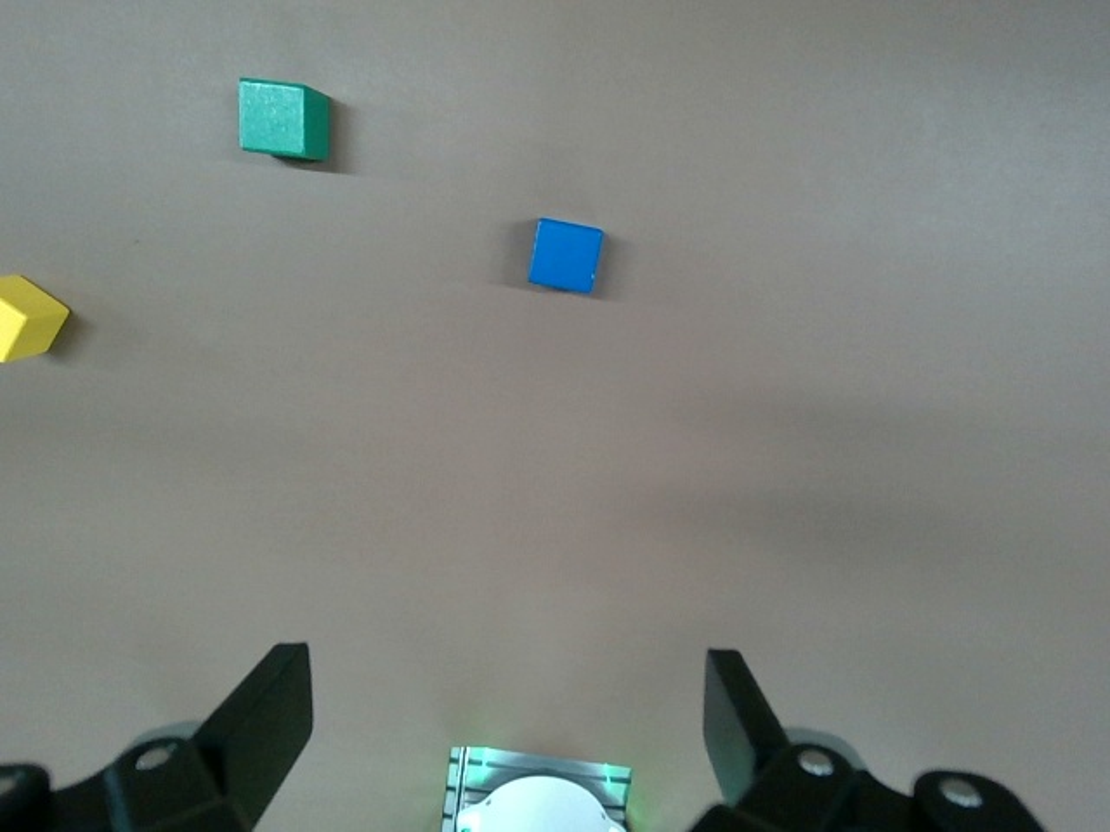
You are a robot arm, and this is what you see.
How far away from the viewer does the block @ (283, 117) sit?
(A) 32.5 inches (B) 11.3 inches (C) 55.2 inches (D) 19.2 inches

(D) 19.2 inches

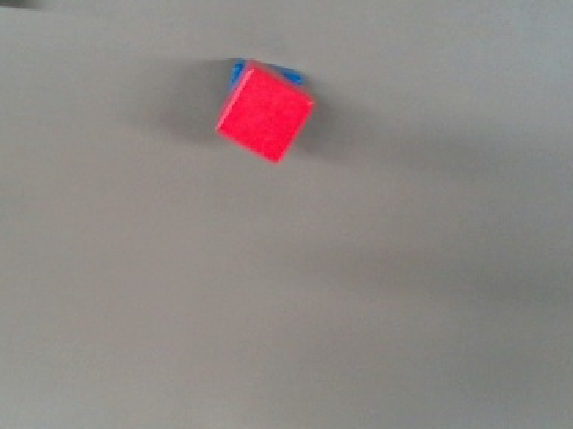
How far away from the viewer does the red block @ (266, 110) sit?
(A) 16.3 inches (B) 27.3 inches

(A) 16.3 inches

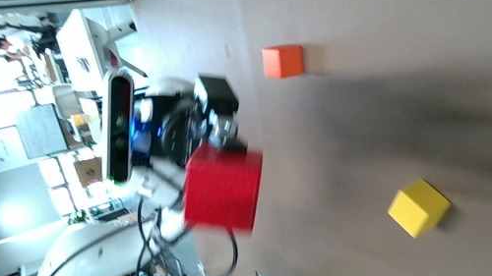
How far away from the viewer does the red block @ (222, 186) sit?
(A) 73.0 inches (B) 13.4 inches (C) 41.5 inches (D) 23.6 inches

(B) 13.4 inches

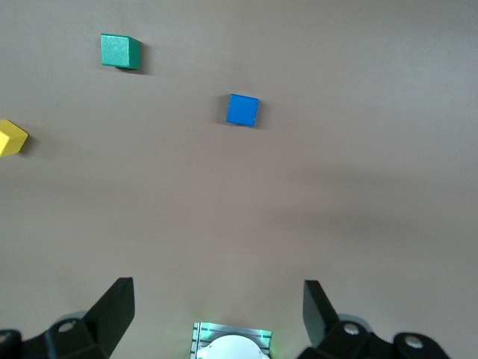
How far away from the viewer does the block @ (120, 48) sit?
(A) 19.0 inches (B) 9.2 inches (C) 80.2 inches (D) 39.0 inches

(A) 19.0 inches

